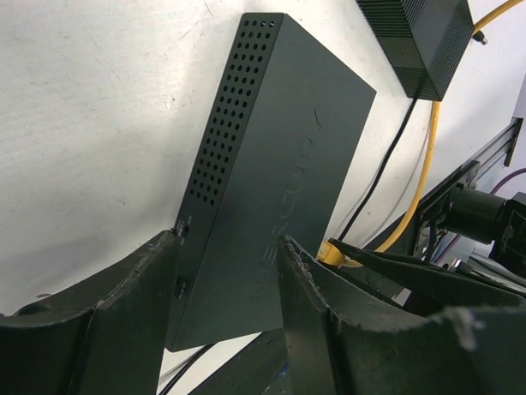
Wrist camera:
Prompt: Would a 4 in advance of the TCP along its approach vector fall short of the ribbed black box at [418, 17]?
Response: Yes

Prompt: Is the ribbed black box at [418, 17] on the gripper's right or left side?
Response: Right

